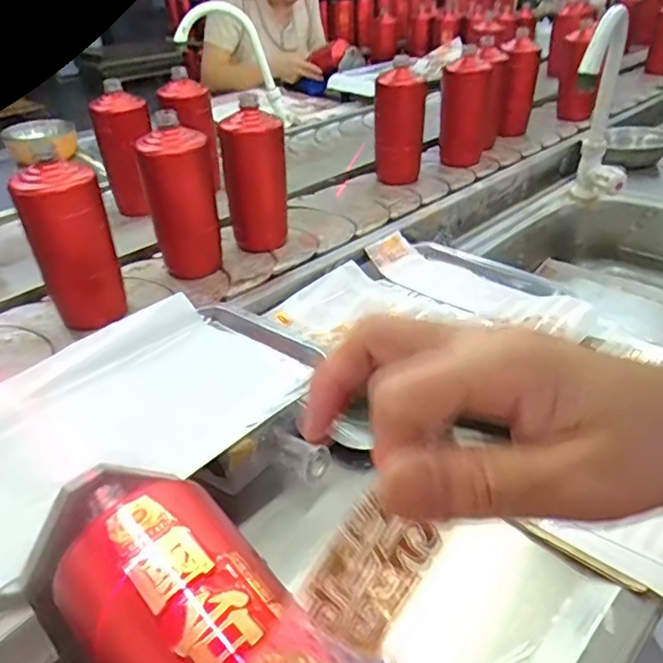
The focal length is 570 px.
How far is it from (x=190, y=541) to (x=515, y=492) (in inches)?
6.27

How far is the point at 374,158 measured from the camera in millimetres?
997

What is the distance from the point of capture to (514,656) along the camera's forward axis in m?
0.334

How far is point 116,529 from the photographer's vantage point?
0.849ft

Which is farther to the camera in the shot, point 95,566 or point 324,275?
point 324,275

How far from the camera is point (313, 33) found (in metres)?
1.748

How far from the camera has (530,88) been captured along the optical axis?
1.070 m

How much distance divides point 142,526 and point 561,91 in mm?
1261

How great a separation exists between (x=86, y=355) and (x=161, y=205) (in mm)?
232

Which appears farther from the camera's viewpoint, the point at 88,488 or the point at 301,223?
the point at 301,223

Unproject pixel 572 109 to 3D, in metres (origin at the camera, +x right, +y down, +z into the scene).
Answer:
(0.492, -0.453, 1.168)

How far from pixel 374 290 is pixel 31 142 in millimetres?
895

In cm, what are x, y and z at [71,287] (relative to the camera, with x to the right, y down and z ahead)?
(-28.0, -4.8, 61.6)

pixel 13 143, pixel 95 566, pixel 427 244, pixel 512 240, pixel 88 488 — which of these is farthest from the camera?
pixel 13 143

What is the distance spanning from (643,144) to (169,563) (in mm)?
1132

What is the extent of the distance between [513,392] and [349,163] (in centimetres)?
93.3

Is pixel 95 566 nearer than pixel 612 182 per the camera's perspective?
Yes

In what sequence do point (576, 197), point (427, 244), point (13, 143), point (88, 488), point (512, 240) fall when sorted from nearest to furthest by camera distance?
point (88, 488), point (427, 244), point (512, 240), point (576, 197), point (13, 143)

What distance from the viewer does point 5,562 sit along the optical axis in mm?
366

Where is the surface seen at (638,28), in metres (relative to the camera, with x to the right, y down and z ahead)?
(0.869, -0.857, 1.619)

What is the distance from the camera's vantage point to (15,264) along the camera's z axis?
2.471 ft

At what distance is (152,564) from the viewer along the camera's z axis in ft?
0.810

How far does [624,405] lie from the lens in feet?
0.516
